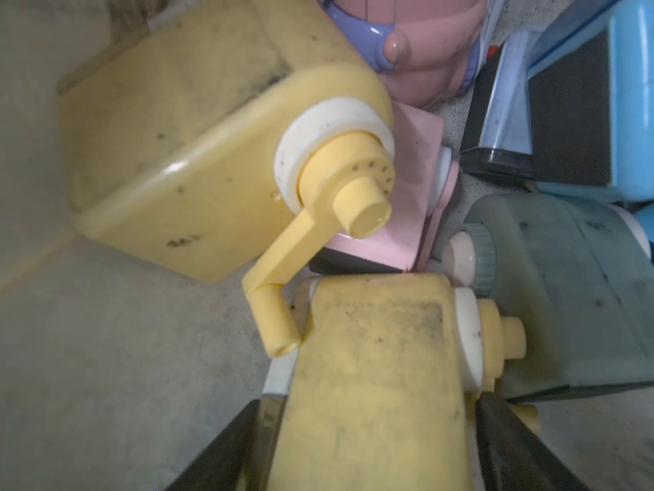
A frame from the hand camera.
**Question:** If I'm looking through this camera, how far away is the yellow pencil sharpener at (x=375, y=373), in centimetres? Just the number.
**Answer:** 8.0

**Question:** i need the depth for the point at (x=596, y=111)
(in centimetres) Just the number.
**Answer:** 8.4

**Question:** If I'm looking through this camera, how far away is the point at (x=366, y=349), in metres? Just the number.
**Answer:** 0.083

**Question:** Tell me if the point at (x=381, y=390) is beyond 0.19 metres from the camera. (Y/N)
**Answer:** N

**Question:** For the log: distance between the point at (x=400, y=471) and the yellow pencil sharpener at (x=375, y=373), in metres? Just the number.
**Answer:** 0.023

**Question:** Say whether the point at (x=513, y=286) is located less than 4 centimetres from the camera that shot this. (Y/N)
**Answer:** N

